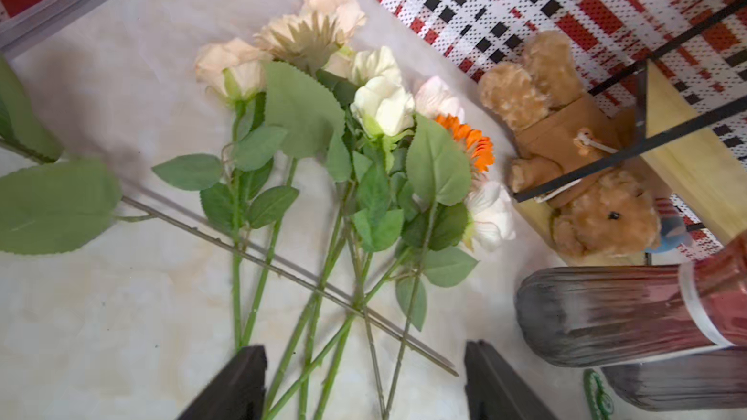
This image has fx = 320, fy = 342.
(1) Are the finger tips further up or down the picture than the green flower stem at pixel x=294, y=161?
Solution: Down.
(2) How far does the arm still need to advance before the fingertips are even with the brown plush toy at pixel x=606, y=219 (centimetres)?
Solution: 28.5cm.
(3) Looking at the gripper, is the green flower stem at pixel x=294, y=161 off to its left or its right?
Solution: Left.
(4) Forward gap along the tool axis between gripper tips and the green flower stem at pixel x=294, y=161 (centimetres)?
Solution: 23.8cm.
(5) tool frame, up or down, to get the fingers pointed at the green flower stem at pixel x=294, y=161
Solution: Down.
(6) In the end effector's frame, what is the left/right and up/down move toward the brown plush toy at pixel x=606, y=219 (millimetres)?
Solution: Right by 311mm, down by 143mm.
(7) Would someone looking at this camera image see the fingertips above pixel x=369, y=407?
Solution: Yes.
